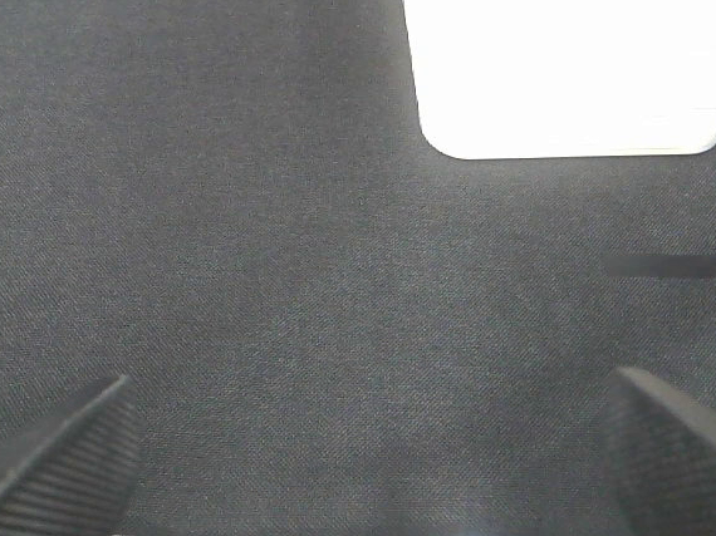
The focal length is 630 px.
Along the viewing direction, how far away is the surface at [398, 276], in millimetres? About 348 millimetres.
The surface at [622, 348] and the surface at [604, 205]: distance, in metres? I'd say 0.091 metres.
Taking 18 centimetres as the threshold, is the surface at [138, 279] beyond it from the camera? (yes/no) yes
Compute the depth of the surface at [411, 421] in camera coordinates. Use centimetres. I'd say 30.7 centimetres.
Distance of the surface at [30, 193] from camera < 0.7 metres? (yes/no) yes
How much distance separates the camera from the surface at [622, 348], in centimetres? Estimated at 32.2 centimetres.
